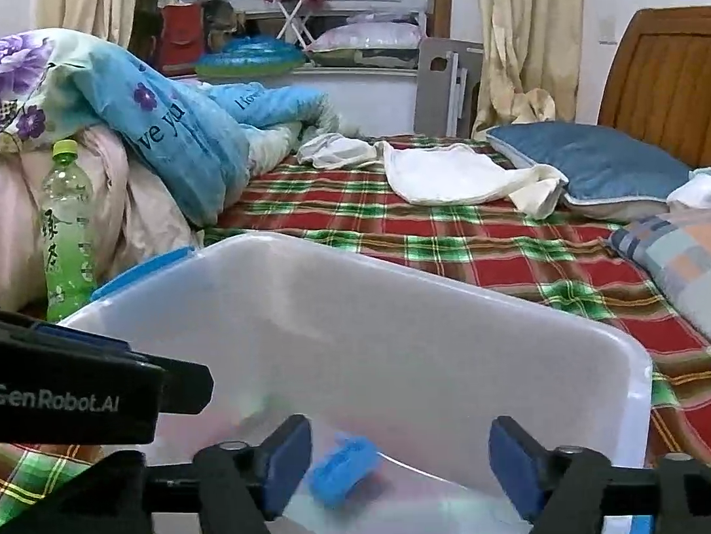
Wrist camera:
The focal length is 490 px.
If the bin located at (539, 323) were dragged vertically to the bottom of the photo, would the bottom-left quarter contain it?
no
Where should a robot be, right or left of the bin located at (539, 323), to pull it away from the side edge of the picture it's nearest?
left
